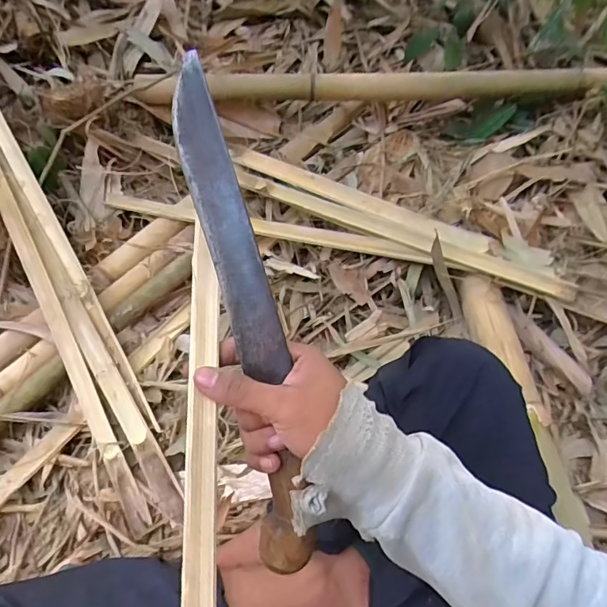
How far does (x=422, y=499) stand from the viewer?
0.940ft

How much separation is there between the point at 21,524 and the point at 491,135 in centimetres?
109.1

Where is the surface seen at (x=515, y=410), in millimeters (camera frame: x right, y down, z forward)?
(218, 110, 491)

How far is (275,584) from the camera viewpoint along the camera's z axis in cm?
48.1

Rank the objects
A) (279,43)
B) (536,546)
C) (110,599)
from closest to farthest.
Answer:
(536,546) → (110,599) → (279,43)

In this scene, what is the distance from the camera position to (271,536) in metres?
0.339

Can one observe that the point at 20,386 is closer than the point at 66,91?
Yes

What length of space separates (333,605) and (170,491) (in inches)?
10.91

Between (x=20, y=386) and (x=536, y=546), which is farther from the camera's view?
(x=20, y=386)

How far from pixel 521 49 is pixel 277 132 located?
1.839ft

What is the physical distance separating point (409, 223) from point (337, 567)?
0.526m

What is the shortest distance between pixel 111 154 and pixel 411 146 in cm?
58.6

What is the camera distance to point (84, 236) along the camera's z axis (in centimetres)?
85.1

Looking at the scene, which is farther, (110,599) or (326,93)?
(326,93)

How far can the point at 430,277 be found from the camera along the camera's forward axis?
79.0cm

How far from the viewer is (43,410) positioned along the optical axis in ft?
2.422

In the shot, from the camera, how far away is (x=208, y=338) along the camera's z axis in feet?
1.070

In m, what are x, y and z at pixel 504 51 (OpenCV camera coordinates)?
(0.450, -0.564, 1.071)

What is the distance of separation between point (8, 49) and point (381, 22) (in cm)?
86.2

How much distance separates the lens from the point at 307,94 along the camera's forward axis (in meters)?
0.970

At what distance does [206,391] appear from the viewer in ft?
1.001

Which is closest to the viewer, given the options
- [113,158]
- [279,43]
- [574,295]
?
[574,295]

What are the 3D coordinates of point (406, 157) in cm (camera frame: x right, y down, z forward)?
(19.4, -27.7, 90.5)
